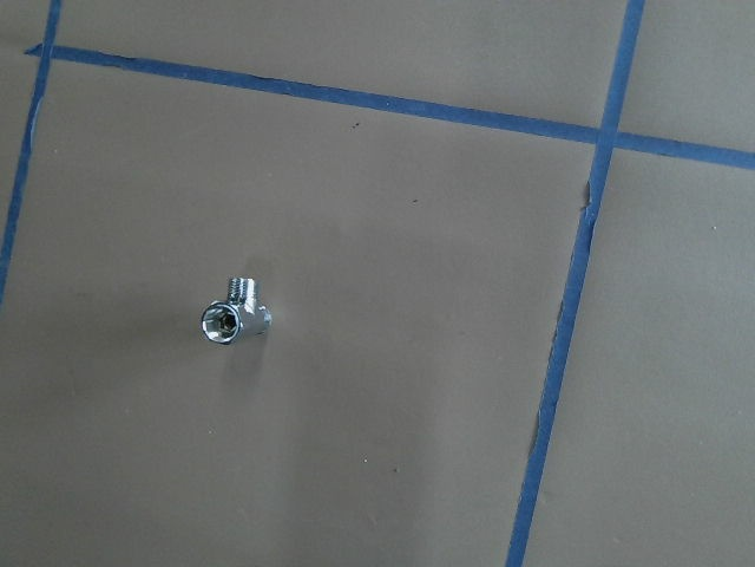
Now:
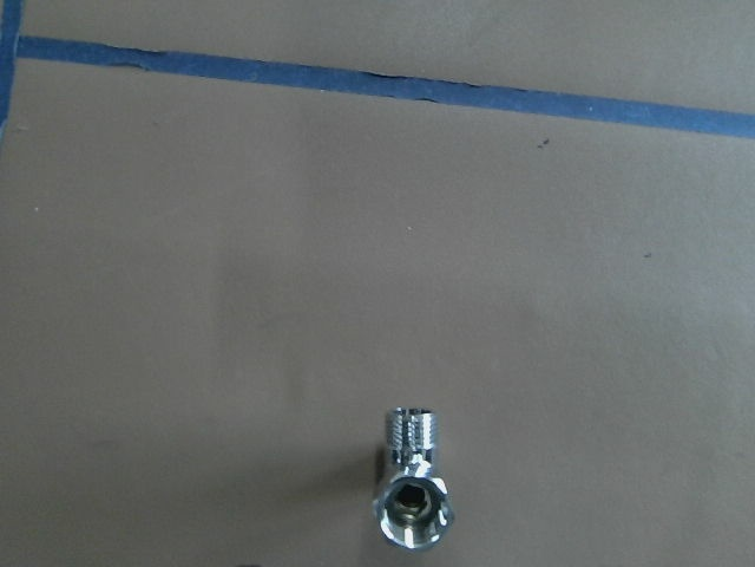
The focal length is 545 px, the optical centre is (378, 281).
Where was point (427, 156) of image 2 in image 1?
[284, 129]
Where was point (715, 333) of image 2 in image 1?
[454, 254]
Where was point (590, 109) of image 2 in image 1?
[387, 104]
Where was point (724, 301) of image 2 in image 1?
[462, 234]
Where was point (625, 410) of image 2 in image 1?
[392, 298]
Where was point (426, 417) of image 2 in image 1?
[250, 281]
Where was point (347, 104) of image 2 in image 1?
[238, 94]
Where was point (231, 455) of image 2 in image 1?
[154, 306]
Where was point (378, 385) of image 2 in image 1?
[242, 271]
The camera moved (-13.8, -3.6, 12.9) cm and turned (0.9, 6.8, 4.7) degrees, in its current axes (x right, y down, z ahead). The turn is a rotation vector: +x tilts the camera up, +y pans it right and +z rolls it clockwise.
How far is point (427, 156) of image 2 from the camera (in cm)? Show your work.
Match in image 1: (284, 129)
Lens distortion: small
Without the rotation = (284, 129) rotated by (-0.9, -6.8, -4.7) degrees = (204, 145)
Disparity in x = 204 - 427 = -223 px
Pixels from centre = 204 - 378 = -174 px
Depth = (focal length · move right - pixels from centre · move ahead) / disparity = (545 · (-13.8) - (-174) · 12.9) / (-223) = (-7521 - (-2244.6)) / (-223) = -5276.4 / (-223) = 23.7 cm
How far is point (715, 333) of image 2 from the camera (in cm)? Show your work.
Match in image 1: (454, 254)
Lens distortion: small
Without the rotation = (454, 254) rotated by (-0.9, -6.8, -4.7) degrees = (387, 259)
Disparity in x = 387 - 715 = -328 px
Pixels from centre = 387 - 378 = 9 px
Depth = (focal length · move right - pixels from centre · move ahead) / disparity = (545 · (-13.8) - 9 · 12.9) / (-328) = (-7521 - 116.1) / (-328) = -7637.1 / (-328) = 23.3 cm
